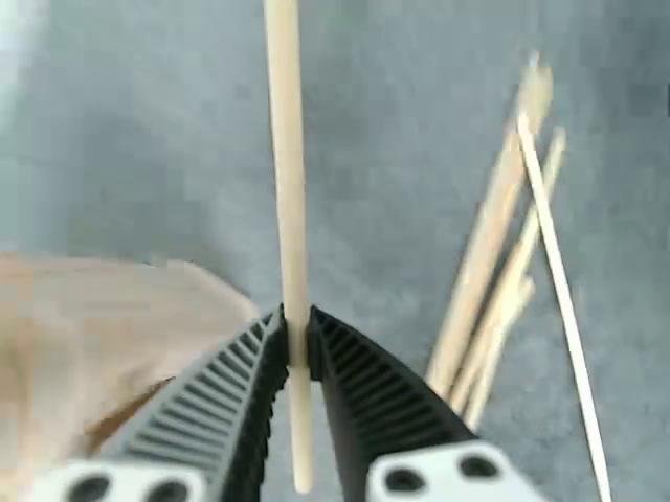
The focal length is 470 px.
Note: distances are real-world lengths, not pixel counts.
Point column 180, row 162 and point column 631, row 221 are twenty-four centimetres apart.
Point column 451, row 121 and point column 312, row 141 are seven centimetres apart.
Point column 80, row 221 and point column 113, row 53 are ten centimetres apart.
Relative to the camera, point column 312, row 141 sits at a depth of twenty-six centimetres.
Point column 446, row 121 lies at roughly twenty-five centimetres from the camera.
